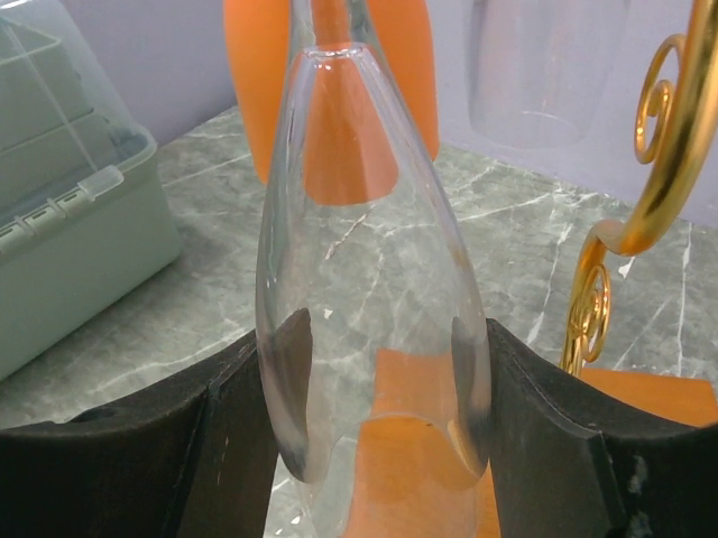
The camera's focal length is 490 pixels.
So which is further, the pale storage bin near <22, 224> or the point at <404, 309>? the pale storage bin near <22, 224>
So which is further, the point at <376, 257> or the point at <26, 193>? the point at <26, 193>
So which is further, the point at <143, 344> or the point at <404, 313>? the point at <143, 344>
